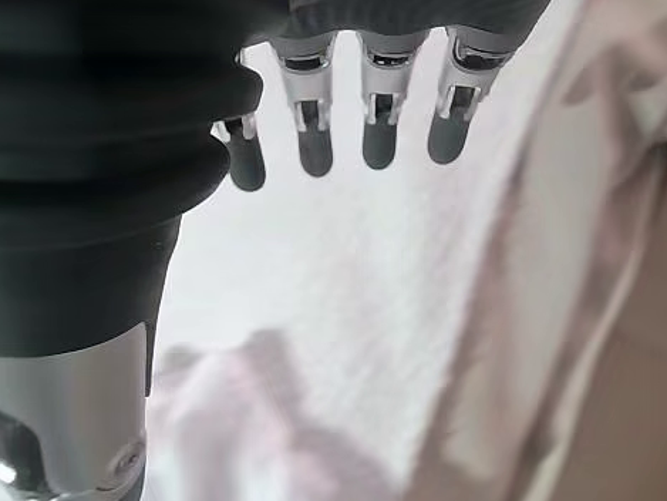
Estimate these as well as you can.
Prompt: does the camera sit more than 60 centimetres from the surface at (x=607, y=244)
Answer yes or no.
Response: no

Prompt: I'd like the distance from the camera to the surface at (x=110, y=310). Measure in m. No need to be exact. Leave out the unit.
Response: 0.07

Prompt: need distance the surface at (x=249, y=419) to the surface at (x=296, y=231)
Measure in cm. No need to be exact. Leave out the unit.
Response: 13

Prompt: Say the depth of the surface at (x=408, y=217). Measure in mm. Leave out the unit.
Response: 291

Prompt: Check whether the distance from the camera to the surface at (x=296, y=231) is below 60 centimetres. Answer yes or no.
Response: yes

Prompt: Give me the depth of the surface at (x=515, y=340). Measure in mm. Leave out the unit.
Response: 291

